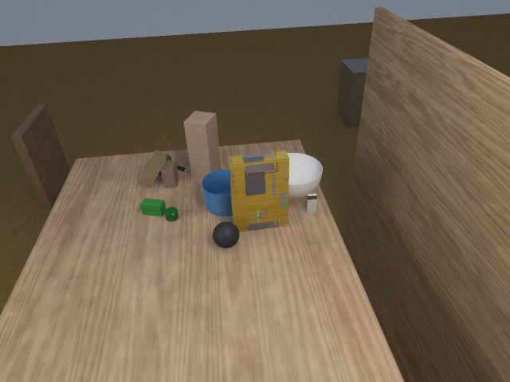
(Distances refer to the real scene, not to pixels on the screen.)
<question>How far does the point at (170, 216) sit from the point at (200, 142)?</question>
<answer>approx. 24.5 cm</answer>
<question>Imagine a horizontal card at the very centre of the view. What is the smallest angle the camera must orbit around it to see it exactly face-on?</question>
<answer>approx. 54°</answer>
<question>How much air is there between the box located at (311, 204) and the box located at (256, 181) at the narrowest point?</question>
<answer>approx. 6.3 cm</answer>
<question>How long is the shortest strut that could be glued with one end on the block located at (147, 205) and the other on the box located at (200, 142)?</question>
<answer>approx. 17.3 cm</answer>
